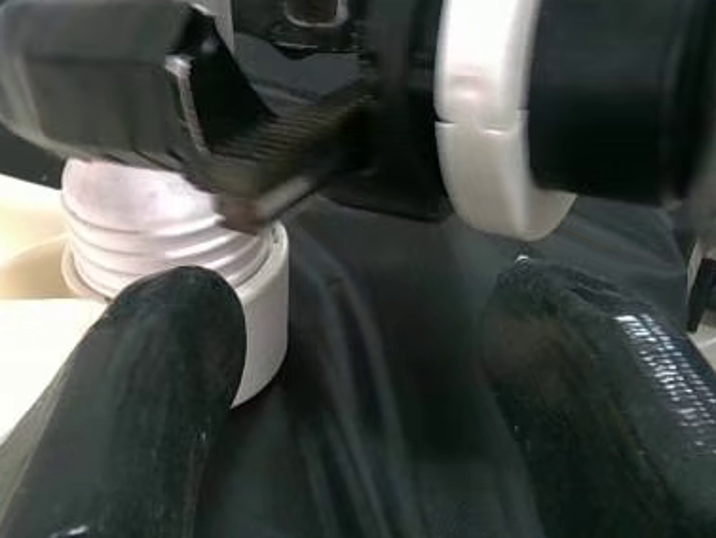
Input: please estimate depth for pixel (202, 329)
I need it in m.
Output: 0.088 m
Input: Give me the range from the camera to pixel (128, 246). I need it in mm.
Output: 150 mm
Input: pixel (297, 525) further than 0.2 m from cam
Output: Nope
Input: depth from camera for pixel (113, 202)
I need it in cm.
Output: 14.6 cm
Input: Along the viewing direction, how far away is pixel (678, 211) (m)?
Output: 0.111 m
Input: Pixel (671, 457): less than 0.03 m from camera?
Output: Nope
